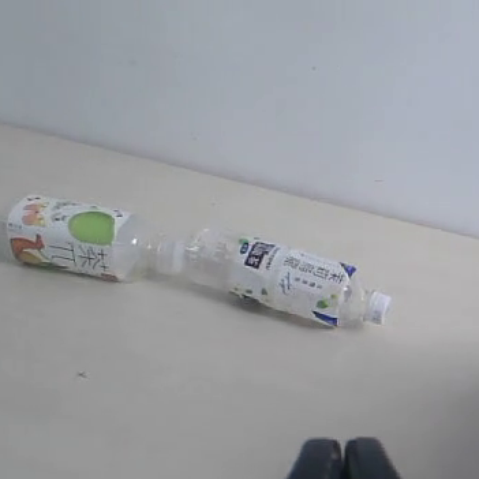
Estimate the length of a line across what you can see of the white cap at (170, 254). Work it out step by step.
Real size ≈ 3.5 cm
Opposite edges: (170, 240), (170, 274)
Size in pixels = 274 - 240 = 34 px
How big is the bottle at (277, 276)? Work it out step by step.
Real size ≈ 24.1 cm
Opposite edges: (162, 240), (386, 310)
Size in pixels = sqrt((386 - 162)^2 + (310 - 240)^2) = 235 px
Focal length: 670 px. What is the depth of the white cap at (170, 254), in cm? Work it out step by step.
Depth = focal length * real size / size in pixels = 670 * 3.5 / 34 = 69.0 cm
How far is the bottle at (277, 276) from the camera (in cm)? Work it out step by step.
Depth = focal length * real size / size in pixels = 670 * 24.1 / 235 = 68.7 cm
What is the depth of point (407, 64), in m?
0.75
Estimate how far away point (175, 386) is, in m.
0.59
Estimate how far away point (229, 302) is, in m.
0.69
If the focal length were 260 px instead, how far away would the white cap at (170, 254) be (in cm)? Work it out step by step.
Depth = focal length * real size / size in pixels = 260 * 3.5 / 34 = 26.8 cm
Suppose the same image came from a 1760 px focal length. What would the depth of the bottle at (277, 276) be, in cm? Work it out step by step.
Depth = focal length * real size / size in pixels = 1760 * 24.1 / 235 = 180.5 cm
